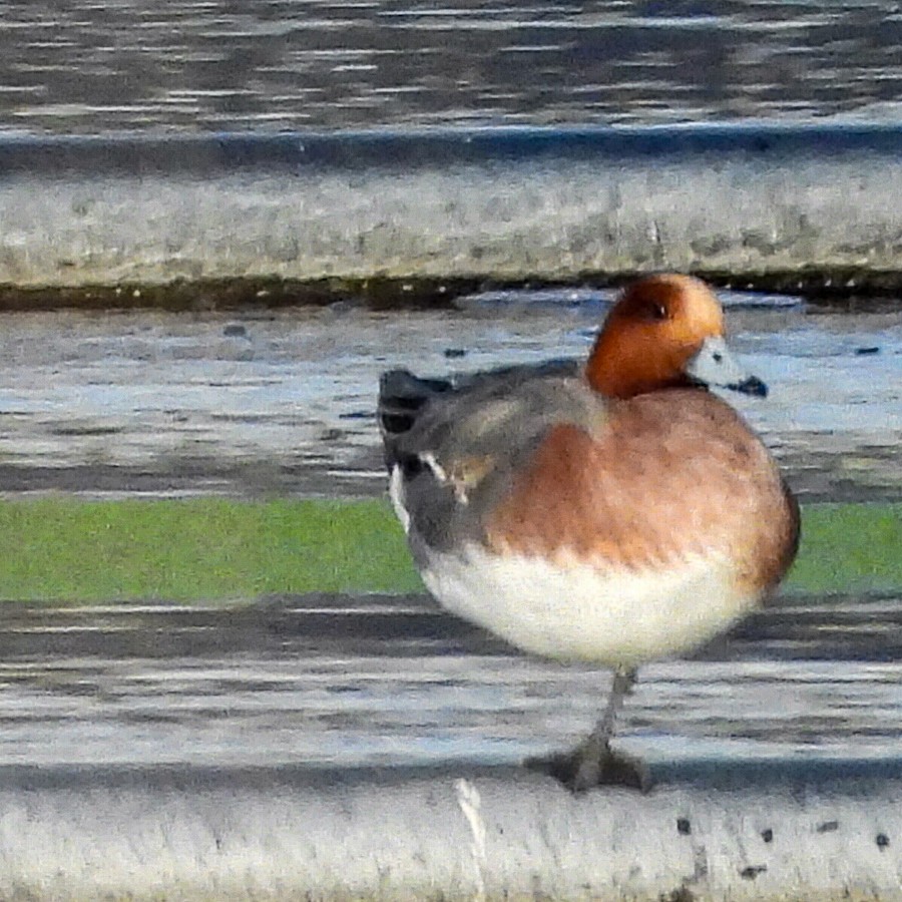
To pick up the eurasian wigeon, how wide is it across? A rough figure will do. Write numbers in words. Twenty centimetres
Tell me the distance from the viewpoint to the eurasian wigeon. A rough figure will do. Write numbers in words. One hundred seventy-one centimetres
